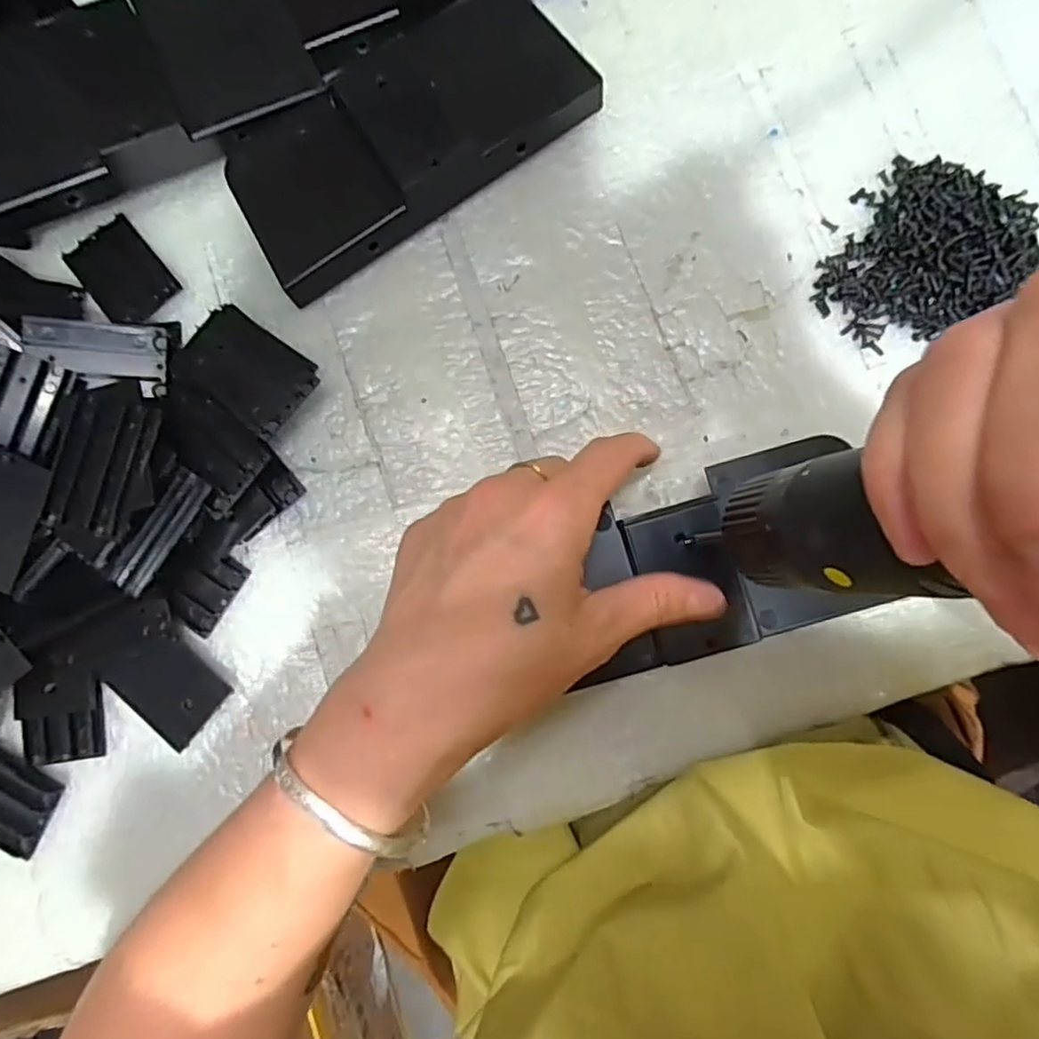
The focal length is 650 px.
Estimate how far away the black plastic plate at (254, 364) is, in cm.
28.8
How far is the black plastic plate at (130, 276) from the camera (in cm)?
30.4
